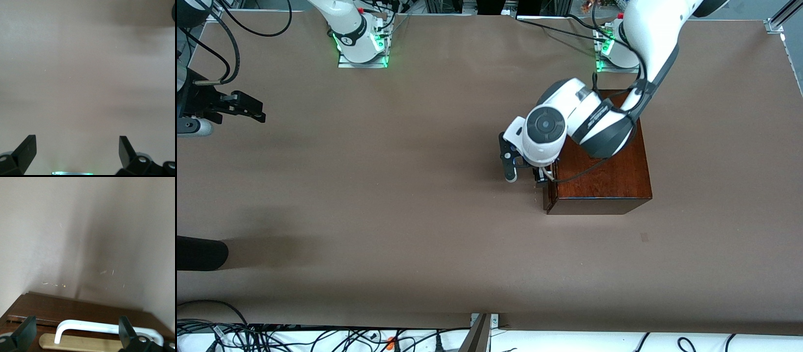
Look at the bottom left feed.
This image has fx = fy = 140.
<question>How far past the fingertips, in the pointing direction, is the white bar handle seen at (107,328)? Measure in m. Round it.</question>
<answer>0.03</answer>
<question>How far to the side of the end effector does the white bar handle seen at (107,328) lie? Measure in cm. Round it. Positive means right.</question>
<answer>+4</answer>
